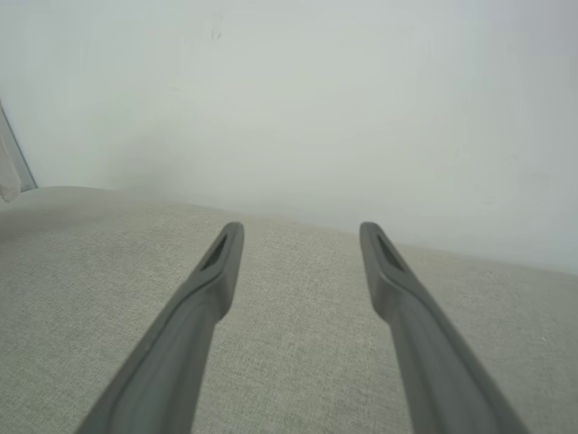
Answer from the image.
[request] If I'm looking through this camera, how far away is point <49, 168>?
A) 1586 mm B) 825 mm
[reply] B)
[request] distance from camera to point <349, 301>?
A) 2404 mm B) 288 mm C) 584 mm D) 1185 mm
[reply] B)
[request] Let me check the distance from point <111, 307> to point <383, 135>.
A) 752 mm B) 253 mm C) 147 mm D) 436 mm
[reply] D)
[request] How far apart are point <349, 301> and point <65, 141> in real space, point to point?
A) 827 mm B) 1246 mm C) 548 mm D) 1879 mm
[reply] A)
